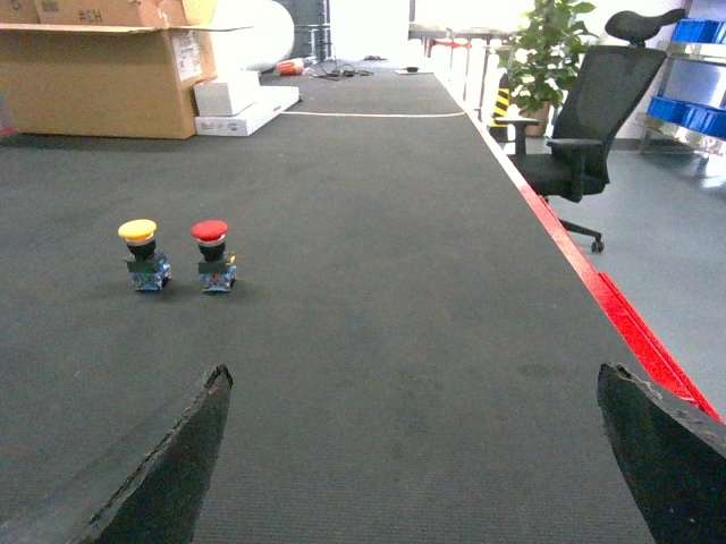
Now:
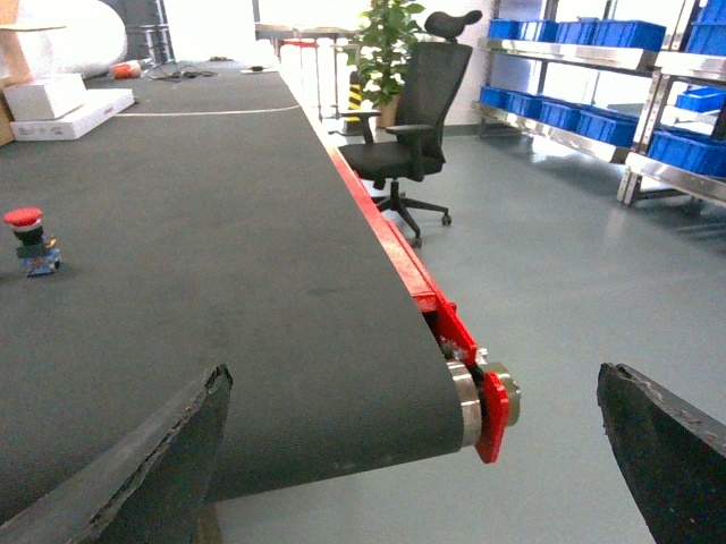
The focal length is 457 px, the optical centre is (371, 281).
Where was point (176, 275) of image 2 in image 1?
[355, 316]
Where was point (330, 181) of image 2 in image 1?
[515, 209]
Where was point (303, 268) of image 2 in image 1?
[504, 328]
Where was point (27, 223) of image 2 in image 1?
[213, 239]
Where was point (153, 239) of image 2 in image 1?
[327, 263]
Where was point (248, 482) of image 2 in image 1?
out of view
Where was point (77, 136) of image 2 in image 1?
[249, 133]
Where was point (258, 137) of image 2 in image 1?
[425, 147]
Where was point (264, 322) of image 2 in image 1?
[469, 406]
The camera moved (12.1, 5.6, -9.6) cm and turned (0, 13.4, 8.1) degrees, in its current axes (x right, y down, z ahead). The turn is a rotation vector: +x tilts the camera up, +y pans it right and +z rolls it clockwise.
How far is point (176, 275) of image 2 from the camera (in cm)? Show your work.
Same point in image 1: (355, 316)
Lens distortion: small
Corrected for the turn = (355, 316) rotated by (0, -13.4, -8.1) degrees = (251, 327)
Disparity in x = 251 - 176 = 75 px
Pixels from centre = 251 - 371 = -120 px
Depth = (focal length × move right - pixels from centre × move ahead) / disparity = (457 × 12.1 - (-120) × (-9.6)) / 75 = (5529.7 - 1152) / 75 = 4377.7 / 75 = 58.4 cm
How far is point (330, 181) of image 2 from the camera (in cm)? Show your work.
Same point in image 1: (515, 209)
Lens distortion: small
Corrected for the turn = (515, 209) rotated by (0, -13.4, -8.1) degrees = (393, 201)
Disparity in x = 393 - 330 = 63 px
Pixels from centre = 393 - 371 = 22 px
Depth = (focal length × move right - pixels from centre × move ahead) / disparity = (457 × 12.1 - 22 × (-9.6)) / 63 = (5529.7 - (-211.2)) / 63 = 5740.9 / 63 = 91.1 cm
